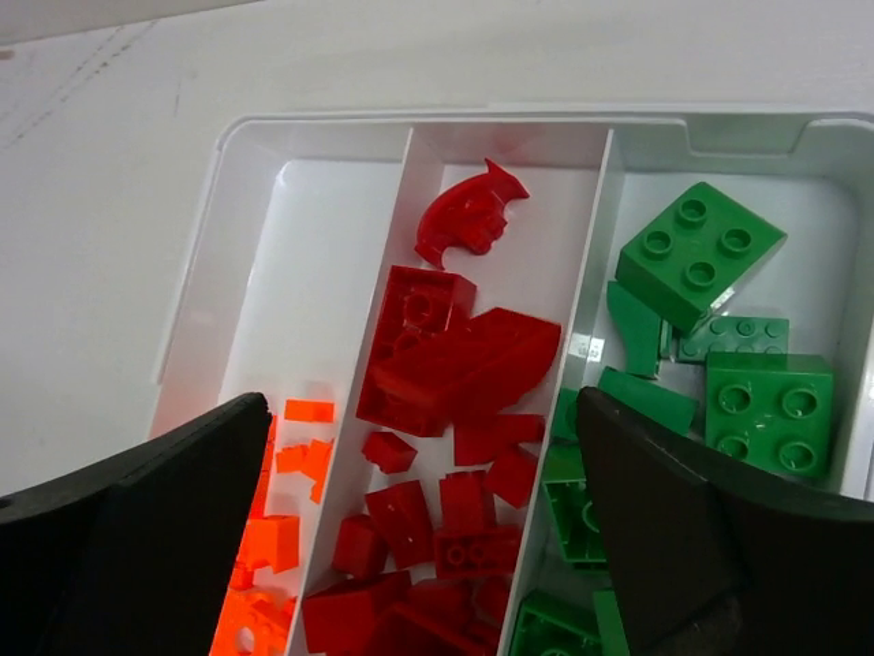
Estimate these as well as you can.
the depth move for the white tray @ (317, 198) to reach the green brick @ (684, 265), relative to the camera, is closer
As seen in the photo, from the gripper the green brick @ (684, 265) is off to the right.
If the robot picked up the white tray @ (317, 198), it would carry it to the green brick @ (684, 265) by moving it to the right in the frame.
